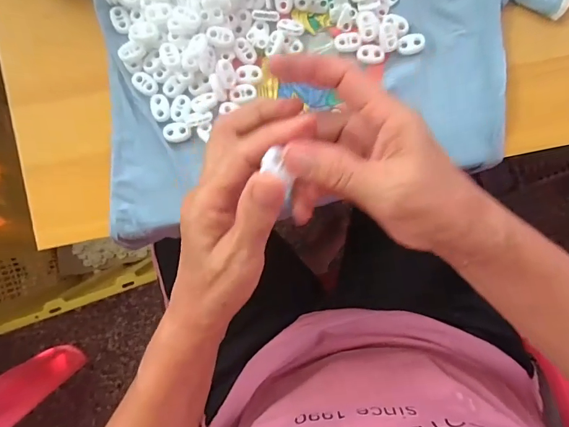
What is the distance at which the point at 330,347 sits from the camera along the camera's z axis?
1.224ft

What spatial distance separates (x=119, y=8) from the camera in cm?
32.0

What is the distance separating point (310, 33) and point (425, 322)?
0.294m

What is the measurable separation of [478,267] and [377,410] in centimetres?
11.8

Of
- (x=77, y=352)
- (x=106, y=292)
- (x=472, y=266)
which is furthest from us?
(x=77, y=352)

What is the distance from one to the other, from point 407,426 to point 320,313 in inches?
7.60

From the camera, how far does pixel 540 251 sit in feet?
0.766

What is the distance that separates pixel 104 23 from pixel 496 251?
1.109 feet

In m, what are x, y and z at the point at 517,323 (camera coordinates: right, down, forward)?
(0.171, 0.081, 0.285)

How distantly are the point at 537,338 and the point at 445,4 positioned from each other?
27.1 cm

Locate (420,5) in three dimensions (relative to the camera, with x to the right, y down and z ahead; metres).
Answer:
(0.113, -0.172, 0.319)

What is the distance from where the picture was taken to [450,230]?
222 millimetres

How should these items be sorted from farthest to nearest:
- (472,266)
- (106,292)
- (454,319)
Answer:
(106,292), (454,319), (472,266)

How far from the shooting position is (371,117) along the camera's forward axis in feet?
0.724

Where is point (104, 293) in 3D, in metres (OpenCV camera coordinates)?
(-0.292, 0.129, 0.647)

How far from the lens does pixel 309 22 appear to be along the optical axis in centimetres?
32.5

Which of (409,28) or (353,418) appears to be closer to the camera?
(353,418)

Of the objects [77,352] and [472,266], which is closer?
[472,266]

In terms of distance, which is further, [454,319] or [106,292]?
[106,292]

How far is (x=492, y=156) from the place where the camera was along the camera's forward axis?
319 mm

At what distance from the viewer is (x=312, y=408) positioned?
27.9 cm

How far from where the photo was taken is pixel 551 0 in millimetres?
310

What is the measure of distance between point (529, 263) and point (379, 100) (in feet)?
0.447
